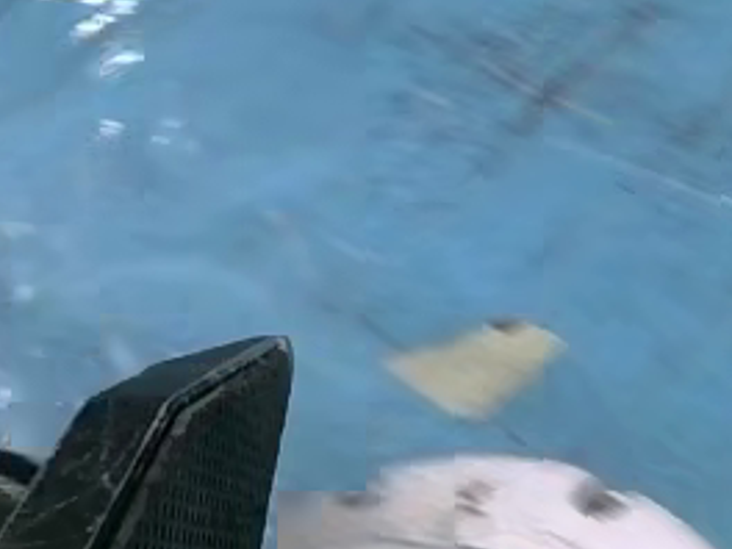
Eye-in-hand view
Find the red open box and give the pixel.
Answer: red open box not found
Does the photo show a small pale scrap?
Answer: yes
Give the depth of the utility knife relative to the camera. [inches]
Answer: no utility knife in this image
